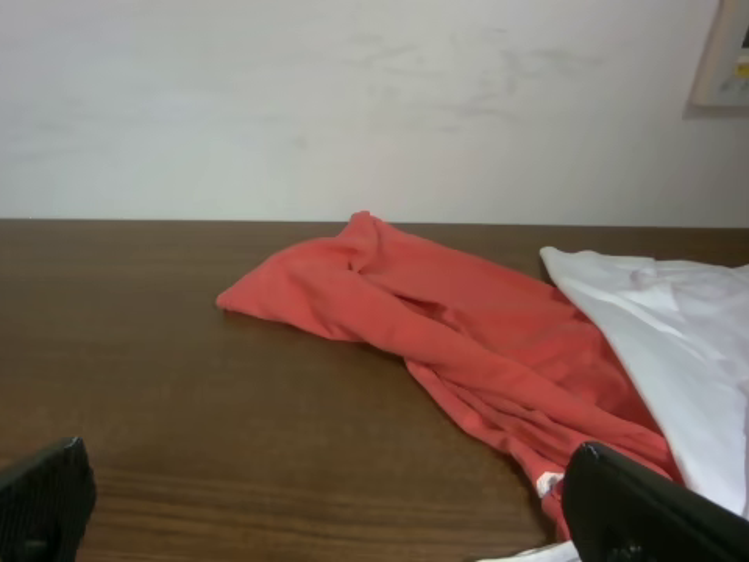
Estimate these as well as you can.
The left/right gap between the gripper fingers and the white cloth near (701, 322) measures 0.306 m to the right.
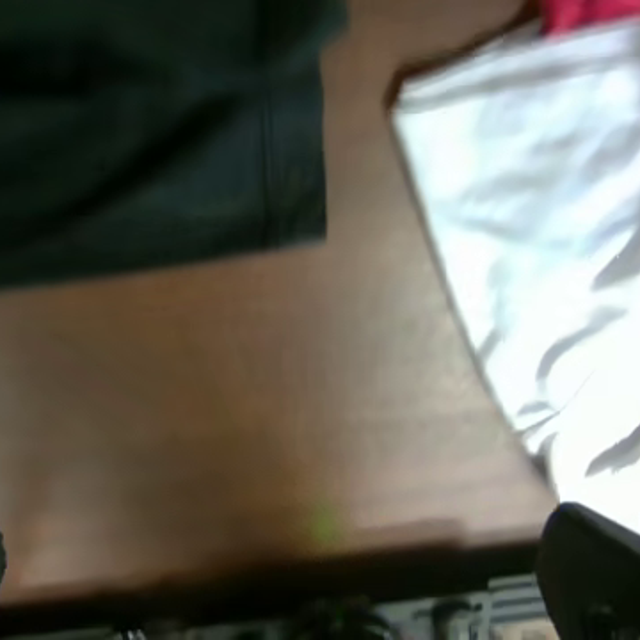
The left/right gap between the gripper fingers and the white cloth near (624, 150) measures 0.128 m to the right.
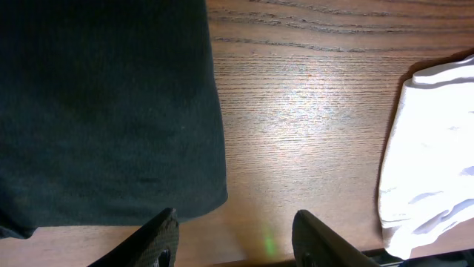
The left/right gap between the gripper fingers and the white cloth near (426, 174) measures 0.171 m to the right.
